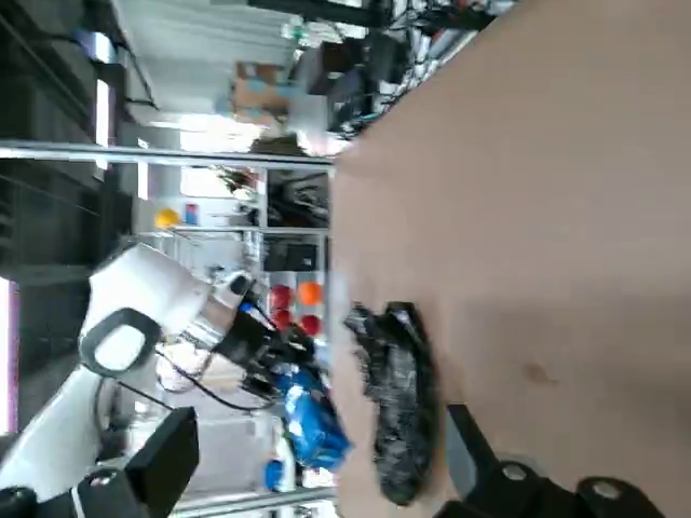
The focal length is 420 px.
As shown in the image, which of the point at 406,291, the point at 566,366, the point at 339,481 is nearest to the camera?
the point at 566,366

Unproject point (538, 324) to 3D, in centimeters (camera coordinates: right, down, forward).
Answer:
(23.0, 7.6, 50.1)

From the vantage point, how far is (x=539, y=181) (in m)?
0.50

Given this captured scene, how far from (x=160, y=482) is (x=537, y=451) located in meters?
0.51

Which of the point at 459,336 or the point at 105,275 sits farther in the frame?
the point at 459,336

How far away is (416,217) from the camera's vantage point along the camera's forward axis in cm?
82.1

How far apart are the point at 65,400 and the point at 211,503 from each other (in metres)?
0.88

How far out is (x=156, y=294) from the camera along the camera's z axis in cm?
52.2

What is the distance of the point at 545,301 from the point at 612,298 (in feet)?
0.29

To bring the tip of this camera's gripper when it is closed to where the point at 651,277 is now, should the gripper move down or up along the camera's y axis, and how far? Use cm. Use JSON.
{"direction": "up", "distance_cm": 3.9}

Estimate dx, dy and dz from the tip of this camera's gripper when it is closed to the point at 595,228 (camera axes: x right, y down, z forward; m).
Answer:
(0.263, -0.088, 0.270)

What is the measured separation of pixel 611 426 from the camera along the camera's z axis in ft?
1.33

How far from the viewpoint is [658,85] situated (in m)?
0.36

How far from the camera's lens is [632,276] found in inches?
15.22

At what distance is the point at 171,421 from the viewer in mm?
127

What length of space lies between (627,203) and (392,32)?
0.70m

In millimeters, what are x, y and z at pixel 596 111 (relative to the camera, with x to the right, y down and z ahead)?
(256, -153, 426)

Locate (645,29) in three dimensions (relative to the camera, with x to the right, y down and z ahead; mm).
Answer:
(271, -210, 378)

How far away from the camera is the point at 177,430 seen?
4.99 inches

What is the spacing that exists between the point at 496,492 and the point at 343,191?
1.24m

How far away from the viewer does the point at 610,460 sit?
0.41 meters

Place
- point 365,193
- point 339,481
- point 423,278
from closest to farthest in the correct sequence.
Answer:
1. point 423,278
2. point 365,193
3. point 339,481

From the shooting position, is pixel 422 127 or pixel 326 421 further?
pixel 422 127

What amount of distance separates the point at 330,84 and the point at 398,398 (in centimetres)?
90.1

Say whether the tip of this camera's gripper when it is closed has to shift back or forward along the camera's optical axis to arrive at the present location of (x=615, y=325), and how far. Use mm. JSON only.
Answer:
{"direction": "forward", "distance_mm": 246}

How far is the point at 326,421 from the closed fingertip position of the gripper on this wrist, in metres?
0.34

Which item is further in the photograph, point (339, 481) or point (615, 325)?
point (339, 481)
